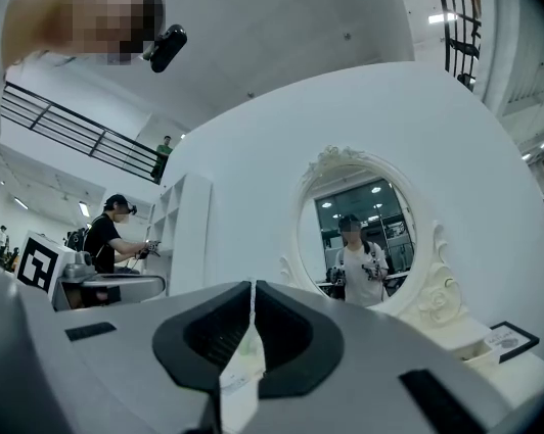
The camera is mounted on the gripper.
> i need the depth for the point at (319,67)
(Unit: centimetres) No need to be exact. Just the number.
287
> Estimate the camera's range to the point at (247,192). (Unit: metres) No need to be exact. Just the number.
0.95
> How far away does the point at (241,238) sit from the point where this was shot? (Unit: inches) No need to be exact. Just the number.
35
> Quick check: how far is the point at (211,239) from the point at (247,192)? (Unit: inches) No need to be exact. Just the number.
18
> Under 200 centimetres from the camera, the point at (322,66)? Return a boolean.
False
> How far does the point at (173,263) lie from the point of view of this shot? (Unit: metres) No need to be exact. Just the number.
0.85
